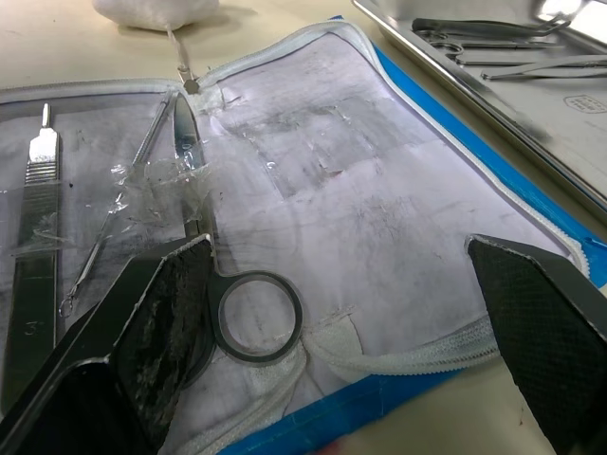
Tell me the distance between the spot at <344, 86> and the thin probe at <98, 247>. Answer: 4.7 in
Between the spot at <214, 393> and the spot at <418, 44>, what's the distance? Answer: 7.3 in
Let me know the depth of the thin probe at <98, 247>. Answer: 4.1 in
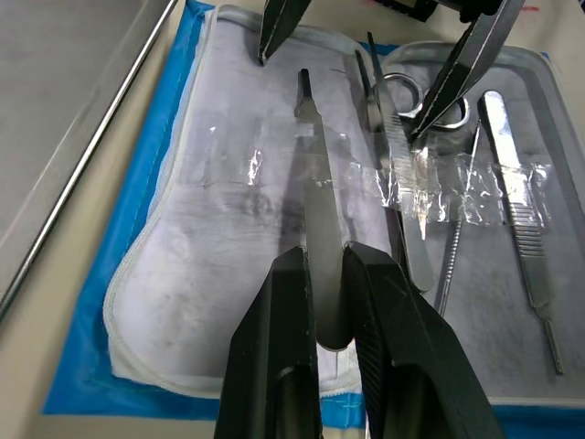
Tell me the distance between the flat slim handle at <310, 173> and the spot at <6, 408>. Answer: 4.6 in
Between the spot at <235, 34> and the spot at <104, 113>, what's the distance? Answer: 2.8 in
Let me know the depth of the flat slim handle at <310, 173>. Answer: 5.0 in
